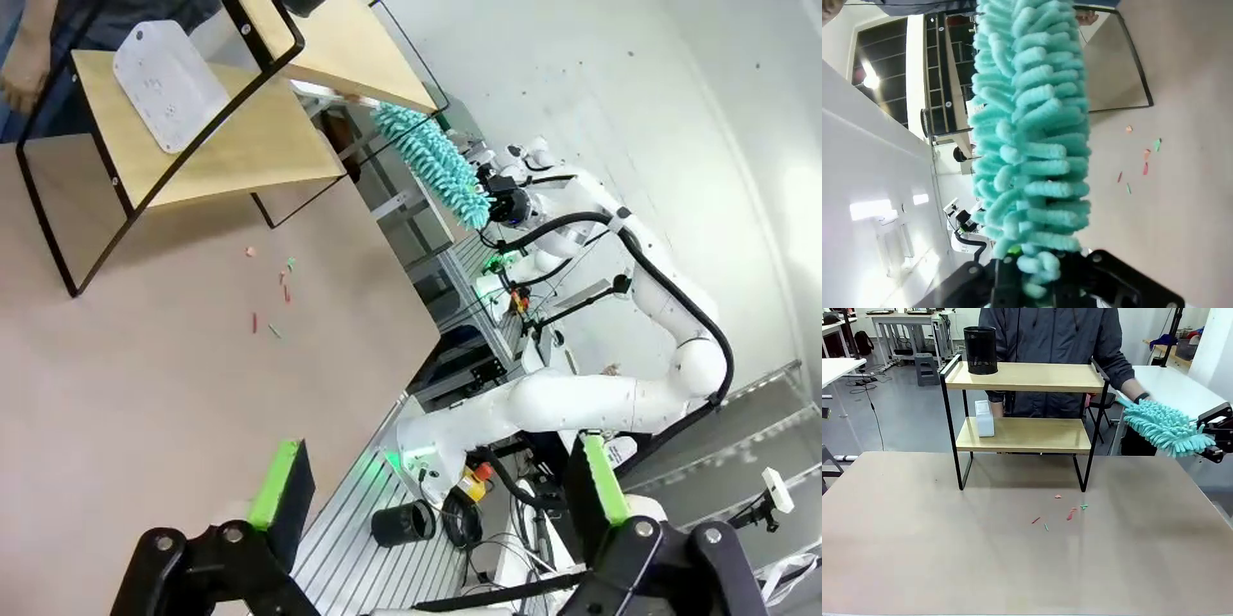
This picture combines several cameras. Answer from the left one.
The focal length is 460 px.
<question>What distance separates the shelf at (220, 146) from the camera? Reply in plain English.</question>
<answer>Looking through the camera, the shelf at (220, 146) is about 0.45 meters away.</answer>
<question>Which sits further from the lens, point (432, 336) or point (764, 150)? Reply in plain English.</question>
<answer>In this photo, of point (764, 150) and point (432, 336), the more distant one is point (764, 150).</answer>
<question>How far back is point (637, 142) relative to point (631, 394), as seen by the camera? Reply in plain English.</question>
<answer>The distance from the camera to point (637, 142) exceeds that to point (631, 394) by 2.32 meters.</answer>
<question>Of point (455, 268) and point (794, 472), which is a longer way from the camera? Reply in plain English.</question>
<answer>Comparing point (455, 268) with point (794, 472), the object at greater depth is point (794, 472).</answer>
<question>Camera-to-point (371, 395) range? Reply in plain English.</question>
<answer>The distance between the lens and point (371, 395) is 0.82 meters.</answer>
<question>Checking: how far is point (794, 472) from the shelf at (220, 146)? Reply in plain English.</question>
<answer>Between point (794, 472) and the shelf at (220, 146), the distance is 3.85 meters.</answer>
